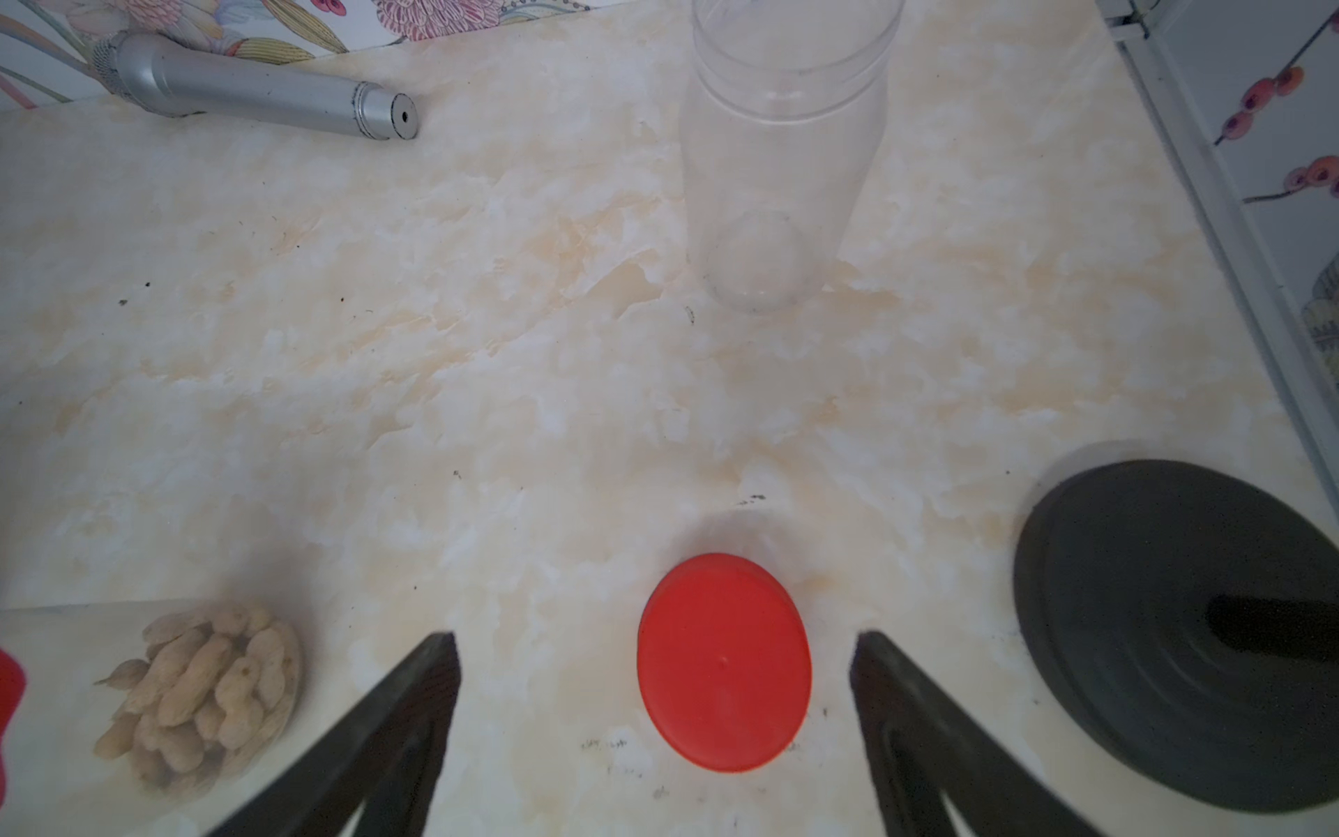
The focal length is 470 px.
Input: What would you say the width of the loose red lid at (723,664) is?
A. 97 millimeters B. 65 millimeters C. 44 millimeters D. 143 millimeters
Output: B
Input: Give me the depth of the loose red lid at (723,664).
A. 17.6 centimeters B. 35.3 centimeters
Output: A
